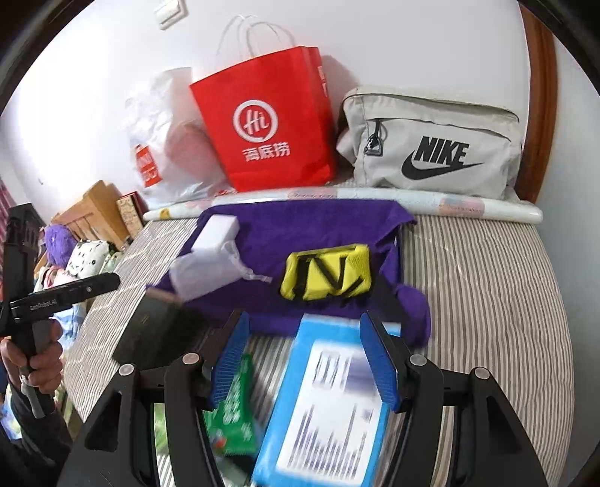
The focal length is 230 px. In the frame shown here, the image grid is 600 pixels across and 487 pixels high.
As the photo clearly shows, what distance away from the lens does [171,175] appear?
0.414m

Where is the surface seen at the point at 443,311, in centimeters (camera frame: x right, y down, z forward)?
(16.2, 6.6, 23.1)

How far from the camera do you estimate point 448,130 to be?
0.269 meters

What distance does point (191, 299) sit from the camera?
269 millimetres

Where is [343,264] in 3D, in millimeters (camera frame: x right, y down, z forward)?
(45, 11, 266)

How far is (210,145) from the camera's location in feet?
1.482

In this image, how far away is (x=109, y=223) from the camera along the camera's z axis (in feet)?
2.418

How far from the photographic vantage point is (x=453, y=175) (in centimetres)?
29.5

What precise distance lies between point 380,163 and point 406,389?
0.348m

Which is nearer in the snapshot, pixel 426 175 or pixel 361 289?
pixel 361 289

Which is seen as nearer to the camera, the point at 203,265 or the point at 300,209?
the point at 203,265

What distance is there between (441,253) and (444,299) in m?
0.074

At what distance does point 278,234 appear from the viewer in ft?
1.204

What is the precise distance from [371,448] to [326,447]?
0.107 ft

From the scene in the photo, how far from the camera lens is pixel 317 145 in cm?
37.6

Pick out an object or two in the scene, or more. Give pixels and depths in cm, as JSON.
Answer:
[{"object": "dark green book", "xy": [150, 333], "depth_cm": 21.5}, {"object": "white Miniso bag", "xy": [165, 150], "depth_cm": 37.0}, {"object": "rolled mat", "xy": [338, 198], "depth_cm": 34.6}, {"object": "green packet", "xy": [234, 408], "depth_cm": 18.0}, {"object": "white box", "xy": [218, 232], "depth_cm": 35.4}, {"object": "grey Nike bag", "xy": [431, 146], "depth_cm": 28.8}]

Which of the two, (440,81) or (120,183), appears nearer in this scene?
(440,81)

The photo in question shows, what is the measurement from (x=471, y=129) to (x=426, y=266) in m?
0.239
